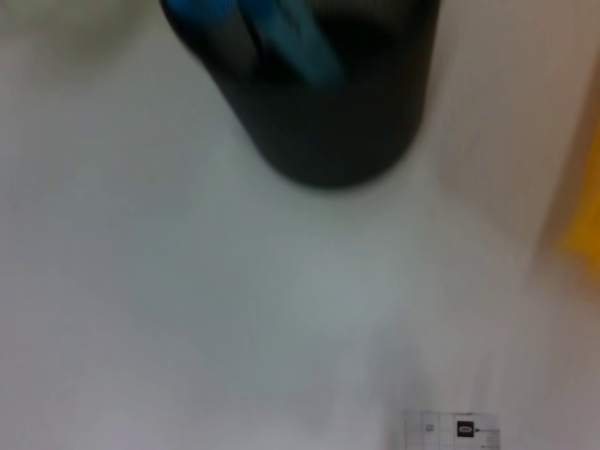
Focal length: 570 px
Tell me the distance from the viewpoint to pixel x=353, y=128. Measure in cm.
19.8 centimeters
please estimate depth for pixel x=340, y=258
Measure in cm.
24.0 centimeters
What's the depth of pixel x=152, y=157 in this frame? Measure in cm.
26.0 centimeters
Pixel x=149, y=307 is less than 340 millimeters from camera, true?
yes
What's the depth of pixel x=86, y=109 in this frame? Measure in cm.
26.8 centimeters
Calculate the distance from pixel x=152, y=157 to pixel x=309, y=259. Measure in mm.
87 millimeters
